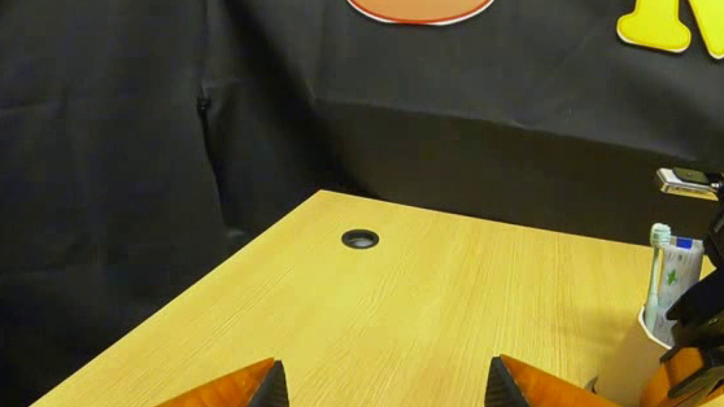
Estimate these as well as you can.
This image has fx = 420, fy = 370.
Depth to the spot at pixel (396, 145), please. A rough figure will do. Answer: 58 cm.
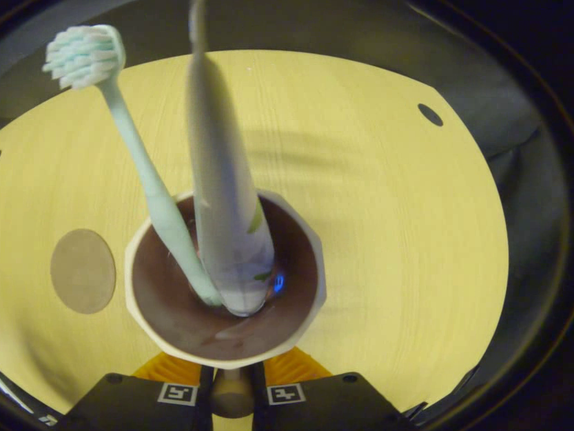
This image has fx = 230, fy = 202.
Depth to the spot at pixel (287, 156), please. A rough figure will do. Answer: 22 cm.
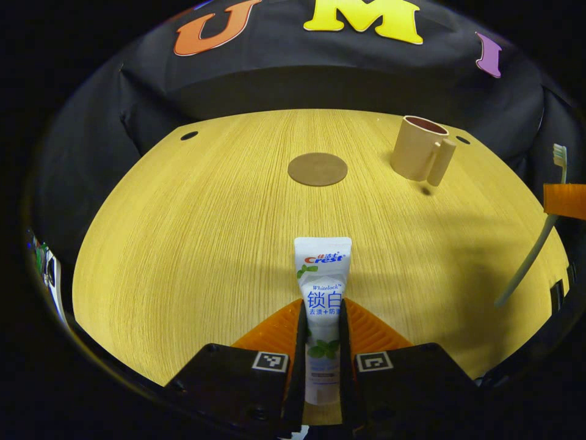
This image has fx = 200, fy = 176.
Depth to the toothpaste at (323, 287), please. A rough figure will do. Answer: 13 cm.
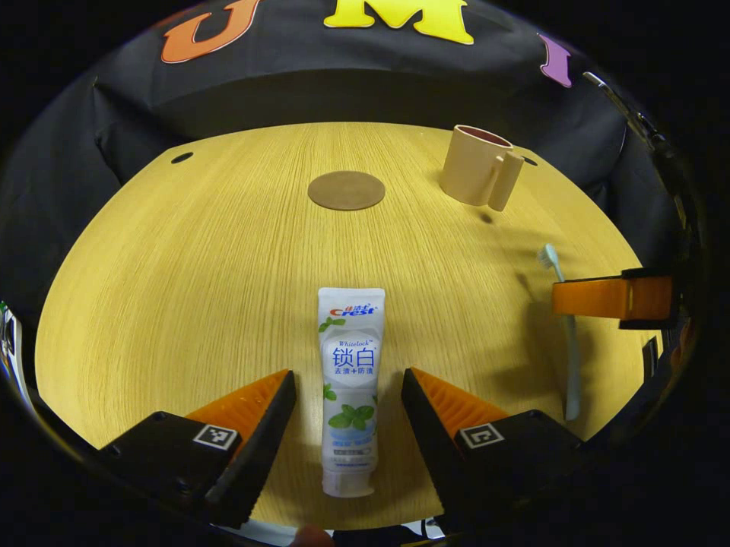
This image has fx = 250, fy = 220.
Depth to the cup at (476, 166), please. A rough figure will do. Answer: 21 cm.
